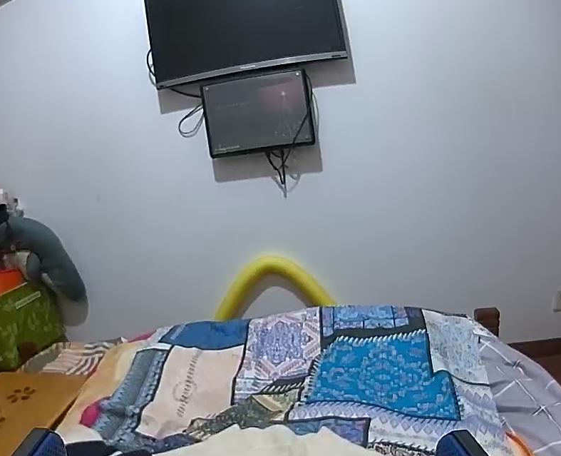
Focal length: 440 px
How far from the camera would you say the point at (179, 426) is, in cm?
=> 73.4 centimetres
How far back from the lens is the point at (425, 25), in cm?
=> 156.6 centimetres
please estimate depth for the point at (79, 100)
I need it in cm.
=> 175.6 centimetres
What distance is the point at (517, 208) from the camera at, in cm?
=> 163.9 centimetres
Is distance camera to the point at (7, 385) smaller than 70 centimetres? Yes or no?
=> No
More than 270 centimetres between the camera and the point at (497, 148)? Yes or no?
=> No
